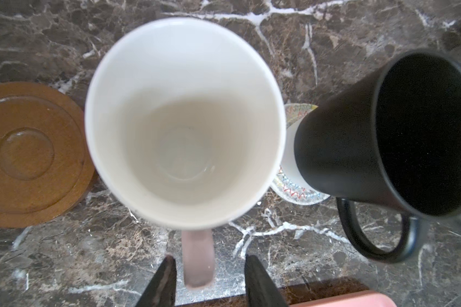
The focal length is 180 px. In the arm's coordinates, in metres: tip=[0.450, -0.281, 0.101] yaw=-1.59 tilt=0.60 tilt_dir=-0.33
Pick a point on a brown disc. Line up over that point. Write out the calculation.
Brown disc: pixel (18, 153)
Going straight down, the gripper lands at: (208, 270)
Gap right in the picture ~ -0.141 m
Gap up in the picture ~ 0.065 m
Picture right, in the arm's axes = (cos(yaw), sin(yaw)) = (cos(-1.59), sin(-1.59)) = (-0.019, -1.000)
Picture up, in the arm's axes = (-sin(yaw), cos(yaw)) = (1.000, -0.019)
Move = gap right * picture right + gap up * picture up = -0.141 * (-0.019, -1.000) + 0.065 * (1.000, -0.019) = (0.068, 0.140) m
New position = tip + move = (0.450, -0.281) + (0.068, 0.140) = (0.518, -0.141) m
Distance to move = sqrt(0.068**2 + 0.140**2) = 0.156 m
Lined up before the move (within 0.02 m)? 0.156 >= 0.02, so no
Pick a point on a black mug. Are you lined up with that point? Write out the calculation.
Black mug: pixel (404, 136)
Going straight down, the gripper lands at: (208, 270)
Gap right in the picture ~ 0.156 m
Gap up in the picture ~ 0.073 m
Picture right, in the arm's axes = (cos(yaw), sin(yaw)) = (cos(-1.59), sin(-1.59)) = (-0.019, -1.000)
Picture up, in the arm's axes = (-sin(yaw), cos(yaw)) = (1.000, -0.019)
Move = gap right * picture right + gap up * picture up = 0.156 * (-0.019, -1.000) + 0.073 * (1.000, -0.019) = (0.070, -0.157) m
New position = tip + move = (0.450, -0.281) + (0.070, -0.157) = (0.520, -0.438) m
Distance to move = sqrt(0.070**2 + (-0.157)**2) = 0.172 m
Lined up (within 0.02 m)? 0.172 >= 0.02, so no
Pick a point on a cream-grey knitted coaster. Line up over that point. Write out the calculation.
Cream-grey knitted coaster: pixel (293, 186)
Going straight down, the gripper lands at: (208, 270)
Gap right in the picture ~ 0.108 m
Gap up in the picture ~ 0.037 m
Picture right, in the arm's axes = (cos(yaw), sin(yaw)) = (cos(-1.59), sin(-1.59)) = (-0.019, -1.000)
Picture up, in the arm's axes = (-sin(yaw), cos(yaw)) = (1.000, -0.019)
Move = gap right * picture right + gap up * picture up = 0.108 * (-0.019, -1.000) + 0.037 * (1.000, -0.019) = (0.035, -0.109) m
New position = tip + move = (0.450, -0.281) + (0.035, -0.109) = (0.485, -0.390) m
Distance to move = sqrt(0.035**2 + (-0.109)**2) = 0.114 m
Lined up before the move (within 0.02 m)? 0.114 >= 0.02, so no
